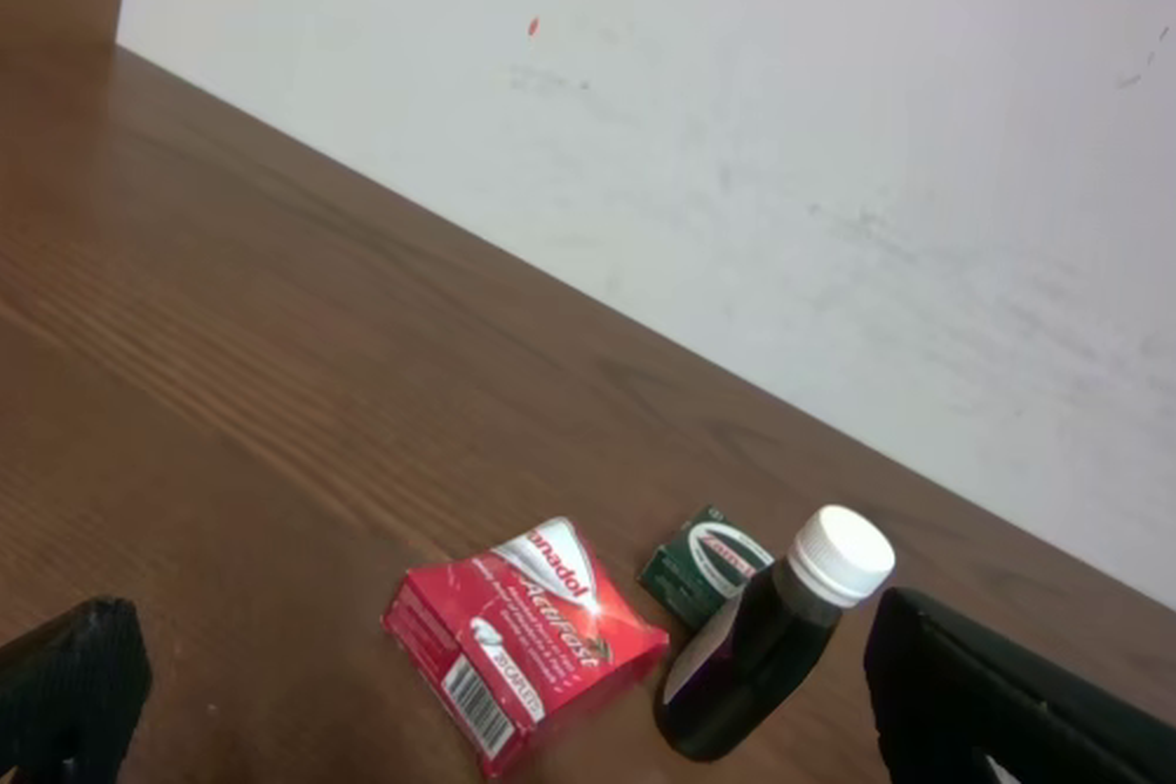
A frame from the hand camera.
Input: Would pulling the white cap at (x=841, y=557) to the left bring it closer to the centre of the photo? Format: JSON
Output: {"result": "yes"}
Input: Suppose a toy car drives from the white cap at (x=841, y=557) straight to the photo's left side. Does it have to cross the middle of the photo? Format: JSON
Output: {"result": "yes"}
